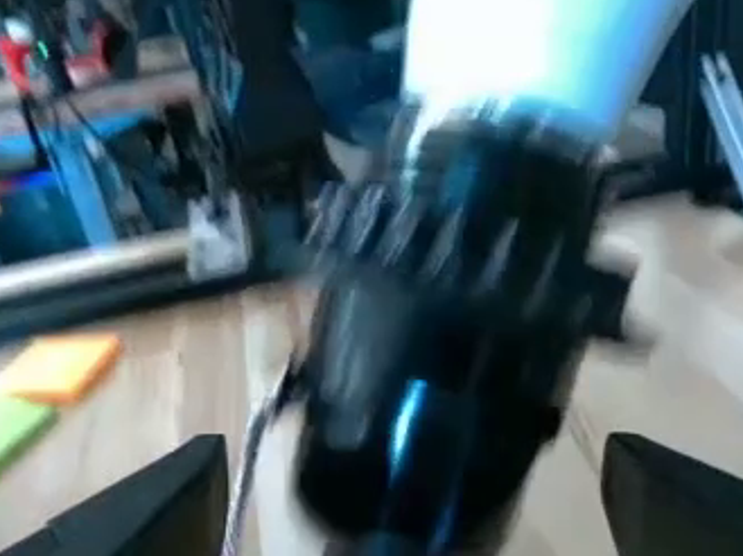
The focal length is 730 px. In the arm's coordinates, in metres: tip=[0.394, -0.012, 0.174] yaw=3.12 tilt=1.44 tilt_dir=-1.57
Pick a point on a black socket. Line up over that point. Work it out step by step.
Black socket: at (448, 380)
Going straight down, the gripper lands at: (426, 468)
Gap right in the picture ~ 0.006 m
Gap up in the picture ~ 0.002 m
Picture right, in the arm's axes = (cos(yaw), sin(yaw)) = (cos(3.12), sin(3.12)) = (-1.000, 0.022)
Picture up, in the arm's axes = (-sin(yaw), cos(yaw)) = (-0.022, -1.000)
Move = gap right * picture right + gap up * picture up = 0.006 * (-1.000, 0.022) + 0.002 * (-0.022, -1.000) = (-0.006, -0.002) m
Target = tip + move = (0.394, -0.012) + (-0.006, -0.002) = (0.388, -0.014) m
Length of the move = sqrt((-0.006)**2 + (-0.002)**2) = 0.006 m
Lined up already (within 0.02 m)? 0.006 < 0.02, so yes
